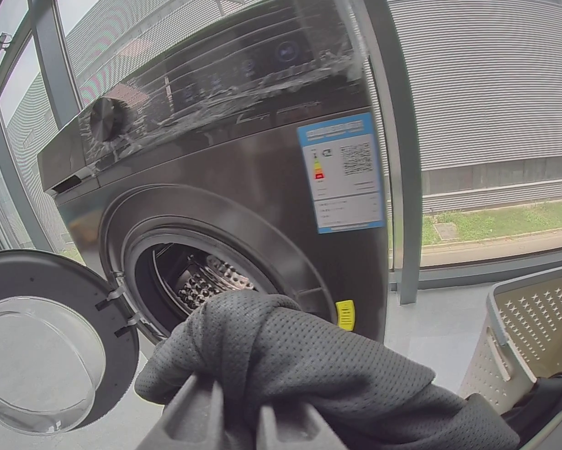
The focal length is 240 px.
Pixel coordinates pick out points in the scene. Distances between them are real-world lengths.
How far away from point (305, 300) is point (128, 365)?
1.450 feet

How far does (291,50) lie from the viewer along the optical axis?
0.176 metres

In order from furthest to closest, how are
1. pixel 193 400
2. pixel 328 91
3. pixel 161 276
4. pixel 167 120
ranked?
1. pixel 161 276
2. pixel 167 120
3. pixel 328 91
4. pixel 193 400

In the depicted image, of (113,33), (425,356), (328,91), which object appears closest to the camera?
(328,91)

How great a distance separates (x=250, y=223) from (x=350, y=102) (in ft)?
0.533

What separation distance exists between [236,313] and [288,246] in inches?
7.85

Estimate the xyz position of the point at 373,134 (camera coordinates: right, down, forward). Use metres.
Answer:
(0.084, -0.079, 0.201)

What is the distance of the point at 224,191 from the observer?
0.843 ft

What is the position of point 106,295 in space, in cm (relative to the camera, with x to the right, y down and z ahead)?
(-34.2, 14.4, 38.0)

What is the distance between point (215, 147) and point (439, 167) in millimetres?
835

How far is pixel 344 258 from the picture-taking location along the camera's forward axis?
0.858 feet

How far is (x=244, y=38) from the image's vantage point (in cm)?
18.1

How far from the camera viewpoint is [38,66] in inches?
30.71

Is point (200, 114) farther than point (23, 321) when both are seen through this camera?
No

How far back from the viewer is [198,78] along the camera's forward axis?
0.202m

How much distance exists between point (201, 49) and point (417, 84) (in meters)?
0.765

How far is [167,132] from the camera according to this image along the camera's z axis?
9.10 inches

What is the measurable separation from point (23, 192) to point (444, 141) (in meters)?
3.116

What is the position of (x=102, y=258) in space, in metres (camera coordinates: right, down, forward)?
(-0.357, 0.070, 0.390)

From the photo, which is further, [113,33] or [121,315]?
[113,33]

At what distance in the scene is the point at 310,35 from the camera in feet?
0.553

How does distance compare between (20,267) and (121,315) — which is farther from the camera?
(121,315)

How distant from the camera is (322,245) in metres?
0.260
